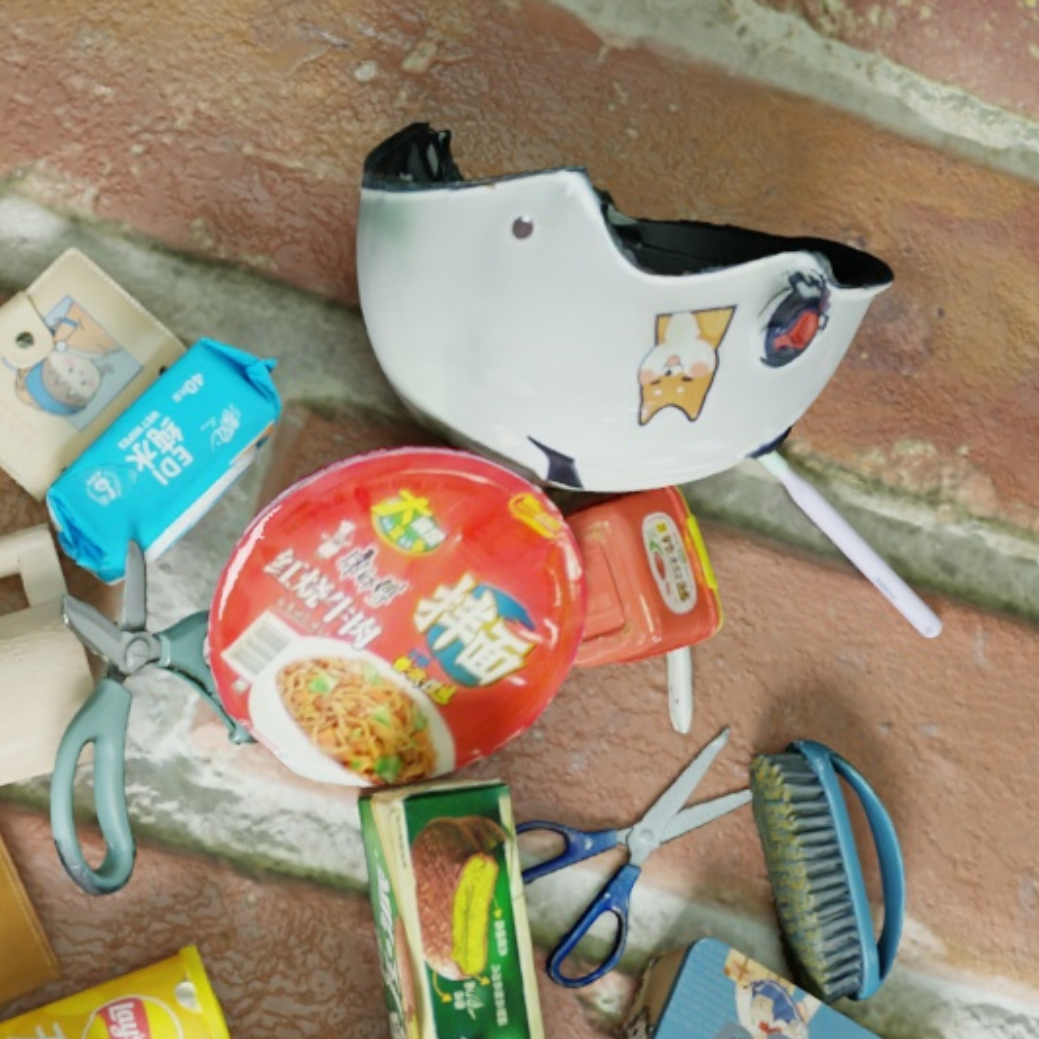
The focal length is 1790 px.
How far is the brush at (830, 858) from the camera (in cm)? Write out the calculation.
Opposite edges: (803, 740), (863, 1000)
True size parallel to the image plane ≈ 14.5 cm
Size in pixels = √((863 − 803)² + (1000 − 740)²) = 267 px
Depth = focal length × true size ÷ size in pixels = 1790 × 14.5 ÷ 267 = 97.2 cm
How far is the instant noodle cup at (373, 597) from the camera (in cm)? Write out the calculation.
Opposite edges: (208, 611), (586, 611)
True size parallel to the image plane ≈ 19.2 cm
Size in pixels = 586 − 208 = 378 px
Depth = focal length × true size ÷ size in pixels = 1790 × 19.2 ÷ 378 = 90.9 cm
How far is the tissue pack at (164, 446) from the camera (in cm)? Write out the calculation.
Opposite edges: (267, 360), (69, 557)
True size parallel to the image plane ≈ 14.2 cm
Size in pixels = √((267 − 69)² + (557 − 360)²) = 279 px
Depth = focal length × true size ÷ size in pixels = 1790 × 14.2 ÷ 279 = 91.1 cm
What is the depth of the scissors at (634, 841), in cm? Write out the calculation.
Opposite edges: (517, 832), (729, 732)
True size parallel to the image plane ≈ 12.8 cm
Size in pixels = √((729 − 517)² + (832 − 732)²) = 234 px
Depth = focal length × true size ÷ size in pixels = 1790 × 12.8 ÷ 234 = 97.9 cm
